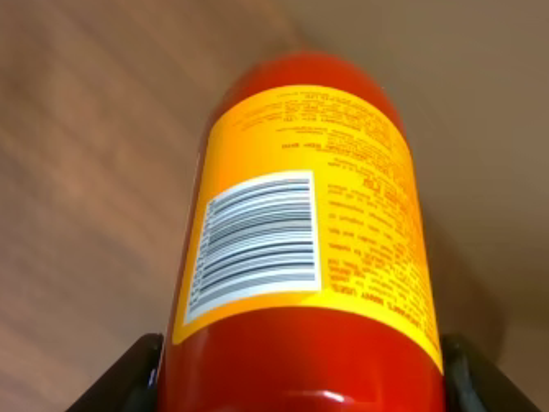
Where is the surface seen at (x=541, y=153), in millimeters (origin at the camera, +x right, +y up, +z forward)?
(372, 73, 715)

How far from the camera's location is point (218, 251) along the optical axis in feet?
0.28

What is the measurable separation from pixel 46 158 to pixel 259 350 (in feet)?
1.65

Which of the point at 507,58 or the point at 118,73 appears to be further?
the point at 507,58

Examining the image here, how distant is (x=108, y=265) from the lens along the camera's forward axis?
0.56 meters

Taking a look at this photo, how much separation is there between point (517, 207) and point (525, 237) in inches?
3.32

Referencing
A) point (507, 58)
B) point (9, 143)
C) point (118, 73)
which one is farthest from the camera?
point (507, 58)

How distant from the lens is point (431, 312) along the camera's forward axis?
8.8 centimetres

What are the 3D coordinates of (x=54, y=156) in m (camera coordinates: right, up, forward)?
(-0.212, 0.048, 0.525)

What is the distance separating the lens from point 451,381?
0.245ft

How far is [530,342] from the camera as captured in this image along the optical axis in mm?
1092

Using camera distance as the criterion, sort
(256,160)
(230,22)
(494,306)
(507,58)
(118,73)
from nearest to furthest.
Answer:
(256,160), (118,73), (507,58), (230,22), (494,306)

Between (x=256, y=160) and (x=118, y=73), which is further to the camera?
(x=118, y=73)

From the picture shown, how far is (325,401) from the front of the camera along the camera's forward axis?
0.220 feet

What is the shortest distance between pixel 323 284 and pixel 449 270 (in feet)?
3.19

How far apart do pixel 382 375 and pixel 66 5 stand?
0.56 m

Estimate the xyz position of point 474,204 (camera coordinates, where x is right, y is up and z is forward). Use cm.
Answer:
(34.0, 0.3, 88.6)

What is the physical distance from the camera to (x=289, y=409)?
6.7 cm

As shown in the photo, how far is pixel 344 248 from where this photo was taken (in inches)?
3.21

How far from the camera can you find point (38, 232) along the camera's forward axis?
515mm

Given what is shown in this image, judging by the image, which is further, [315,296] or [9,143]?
[9,143]

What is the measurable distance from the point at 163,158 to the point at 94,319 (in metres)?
0.18
